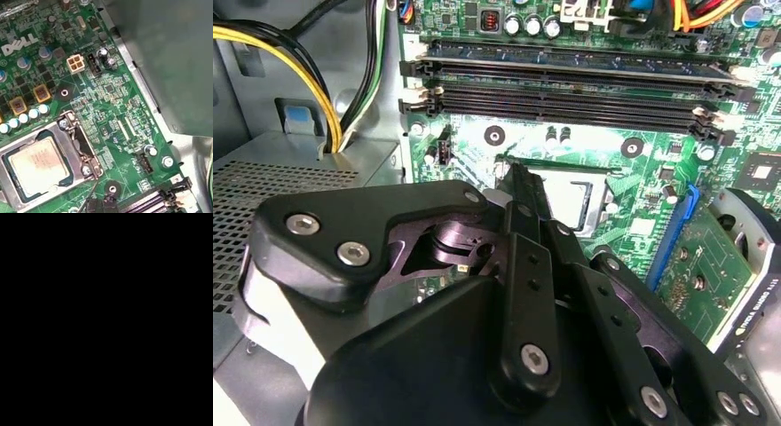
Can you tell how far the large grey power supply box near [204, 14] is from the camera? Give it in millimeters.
119 mm
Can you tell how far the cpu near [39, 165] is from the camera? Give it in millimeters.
201 mm
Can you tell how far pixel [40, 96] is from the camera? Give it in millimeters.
204 mm
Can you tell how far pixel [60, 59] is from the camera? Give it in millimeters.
213 mm
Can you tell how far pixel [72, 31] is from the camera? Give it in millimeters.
215 mm
